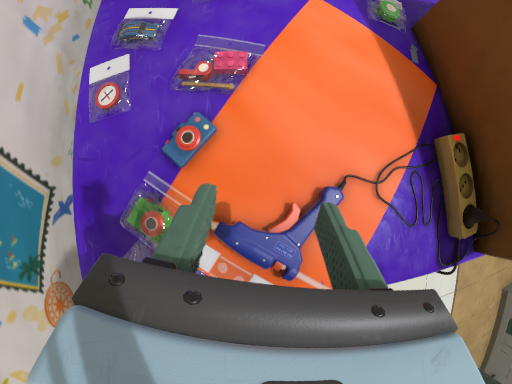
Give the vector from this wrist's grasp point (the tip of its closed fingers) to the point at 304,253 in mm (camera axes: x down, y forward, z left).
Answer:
(63, 133, -50)

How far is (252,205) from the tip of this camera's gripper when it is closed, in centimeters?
13.1

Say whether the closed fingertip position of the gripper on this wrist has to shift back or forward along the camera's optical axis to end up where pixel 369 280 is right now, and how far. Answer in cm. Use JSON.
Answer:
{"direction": "back", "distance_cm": 6.5}

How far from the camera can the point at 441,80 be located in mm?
290

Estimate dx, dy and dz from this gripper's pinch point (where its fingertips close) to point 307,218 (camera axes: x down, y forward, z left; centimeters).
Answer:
(1.9, 11.2, -4.9)

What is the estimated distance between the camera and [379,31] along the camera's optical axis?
29.9 cm

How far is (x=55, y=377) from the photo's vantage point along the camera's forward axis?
26 mm

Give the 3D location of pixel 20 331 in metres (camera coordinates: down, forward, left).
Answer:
(0.164, 0.164, 0.277)

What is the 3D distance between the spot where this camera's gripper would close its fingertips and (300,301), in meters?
0.094

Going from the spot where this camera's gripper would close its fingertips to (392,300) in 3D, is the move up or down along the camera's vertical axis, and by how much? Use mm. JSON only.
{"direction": "down", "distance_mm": 23}

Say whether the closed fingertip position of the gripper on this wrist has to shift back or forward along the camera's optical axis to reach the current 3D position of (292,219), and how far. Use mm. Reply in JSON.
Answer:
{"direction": "forward", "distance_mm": 116}

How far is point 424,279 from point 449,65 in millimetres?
1044

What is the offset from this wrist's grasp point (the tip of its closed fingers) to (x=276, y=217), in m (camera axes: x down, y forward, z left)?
(0.020, 0.132, -0.016)

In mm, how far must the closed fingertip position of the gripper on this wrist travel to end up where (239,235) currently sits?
113

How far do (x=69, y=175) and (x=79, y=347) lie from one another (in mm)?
389

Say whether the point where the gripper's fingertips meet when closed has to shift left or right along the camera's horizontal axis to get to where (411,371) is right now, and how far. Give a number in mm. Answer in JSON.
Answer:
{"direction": "right", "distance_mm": 29}

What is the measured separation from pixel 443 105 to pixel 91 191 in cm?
53.2

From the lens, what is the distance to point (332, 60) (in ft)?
0.958

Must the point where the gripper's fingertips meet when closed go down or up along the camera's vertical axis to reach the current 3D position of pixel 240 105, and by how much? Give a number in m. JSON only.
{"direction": "up", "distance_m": 0.113}

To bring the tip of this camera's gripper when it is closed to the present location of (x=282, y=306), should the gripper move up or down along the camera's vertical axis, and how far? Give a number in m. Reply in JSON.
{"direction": "down", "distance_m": 0.019}
